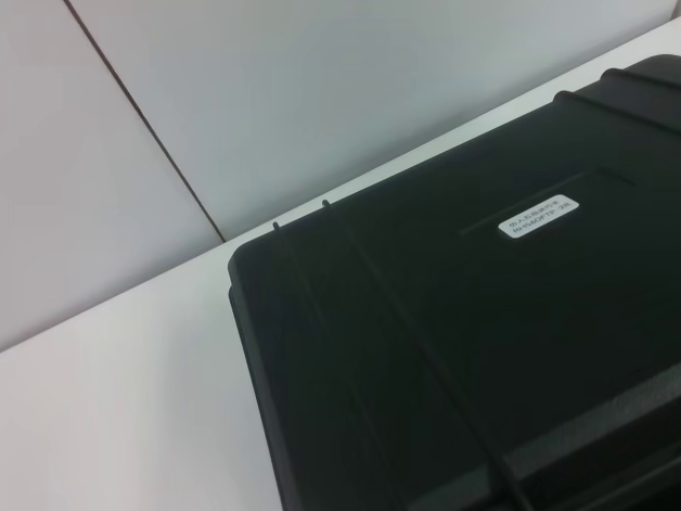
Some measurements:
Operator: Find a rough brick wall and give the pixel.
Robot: not visible
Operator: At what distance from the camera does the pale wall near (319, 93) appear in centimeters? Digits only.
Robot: 39.0
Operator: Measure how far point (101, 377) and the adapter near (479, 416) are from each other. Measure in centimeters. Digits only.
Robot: adapter not found
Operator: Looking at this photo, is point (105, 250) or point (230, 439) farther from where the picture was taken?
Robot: point (105, 250)
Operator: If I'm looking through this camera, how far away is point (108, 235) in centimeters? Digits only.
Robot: 40.5
